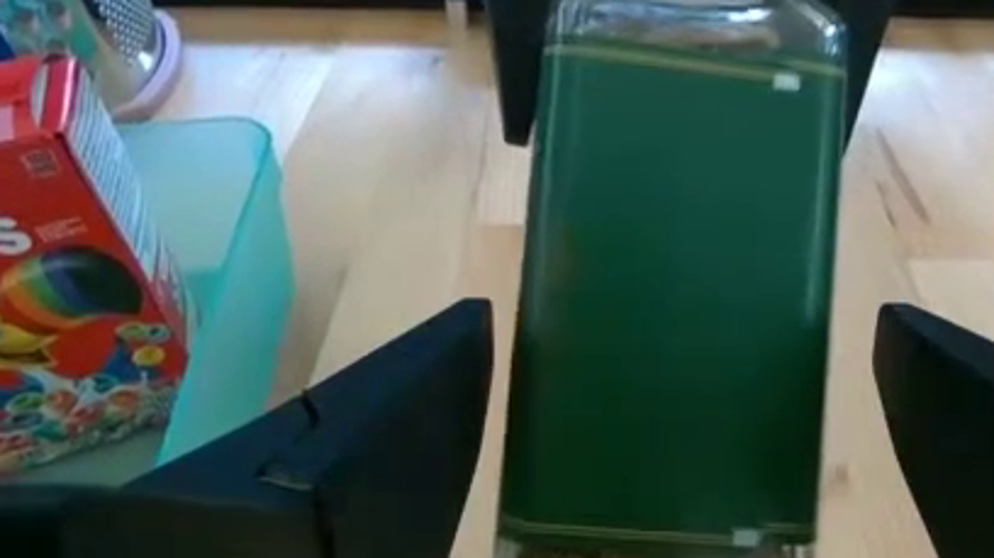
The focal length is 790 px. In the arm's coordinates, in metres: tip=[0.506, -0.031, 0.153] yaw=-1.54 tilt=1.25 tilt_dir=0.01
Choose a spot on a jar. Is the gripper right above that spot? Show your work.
Jar: pixel (663, 430)
Going straight down, the gripper lands at: (682, 335)
Gap right in the image ≈ -0.003 m
Gap up in the image ≈ -0.016 m
Image right, in the arm's axes = (cos(yaw), sin(yaw)) = (cos(-1.54), sin(-1.54)) = (0.031, -1.000)
Image up, in the arm's axes = (-sin(yaw), cos(yaw)) = (1.000, 0.031)
Move = gap right × image right + gap up × image up = -0.003 × (0.031, -1.000) + (-0.016) × (1.000, 0.031) = (-0.016, 0.003) m
Target = tip + move = (0.506, -0.031) + (-0.016, 0.003) = (0.490, -0.028) m
Length of the move = √((-0.016)² + 0.003²) = 0.016 m
Lined up (within 0.02 m)? 0.016 < 0.02, so yes
